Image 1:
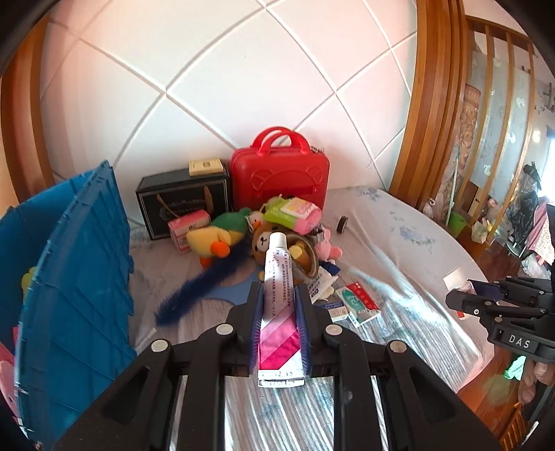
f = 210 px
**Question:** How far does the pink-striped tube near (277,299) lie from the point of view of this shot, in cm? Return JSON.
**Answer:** {"value_cm": 12.0}

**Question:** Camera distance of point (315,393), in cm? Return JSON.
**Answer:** {"value_cm": 31.2}

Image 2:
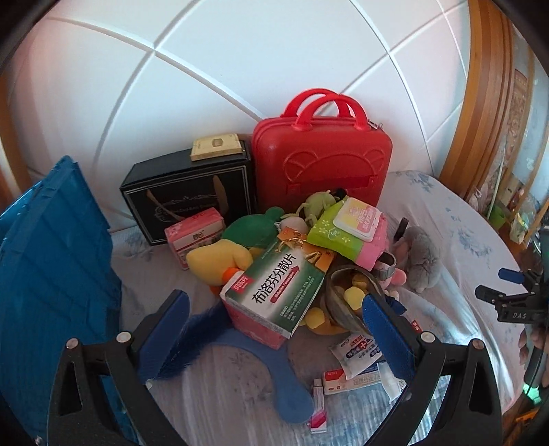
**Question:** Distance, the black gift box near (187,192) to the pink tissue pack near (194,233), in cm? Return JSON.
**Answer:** {"value_cm": 8.4}

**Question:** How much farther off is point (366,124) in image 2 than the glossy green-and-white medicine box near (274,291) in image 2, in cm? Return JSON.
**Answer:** {"value_cm": 13.0}

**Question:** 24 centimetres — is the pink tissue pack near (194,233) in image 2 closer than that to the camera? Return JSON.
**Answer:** {"value": false}

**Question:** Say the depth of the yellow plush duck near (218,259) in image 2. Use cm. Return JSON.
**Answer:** {"value_cm": 31.8}

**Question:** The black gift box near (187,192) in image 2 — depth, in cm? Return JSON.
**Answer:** {"value_cm": 38.9}

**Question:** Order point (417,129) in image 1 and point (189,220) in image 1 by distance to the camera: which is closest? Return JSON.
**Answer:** {"value": "point (189,220) in image 1"}

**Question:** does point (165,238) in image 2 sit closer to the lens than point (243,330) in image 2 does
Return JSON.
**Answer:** {"value": false}

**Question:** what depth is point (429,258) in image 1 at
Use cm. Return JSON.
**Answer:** {"value_cm": 60.6}

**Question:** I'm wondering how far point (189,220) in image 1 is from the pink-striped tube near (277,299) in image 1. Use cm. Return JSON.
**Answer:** {"value_cm": 50.9}

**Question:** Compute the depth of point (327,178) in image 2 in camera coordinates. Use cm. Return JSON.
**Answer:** {"value_cm": 39.3}

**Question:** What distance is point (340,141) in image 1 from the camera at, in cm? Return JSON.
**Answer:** {"value_cm": 81.1}

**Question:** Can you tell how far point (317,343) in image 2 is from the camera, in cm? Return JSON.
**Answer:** {"value_cm": 31.5}

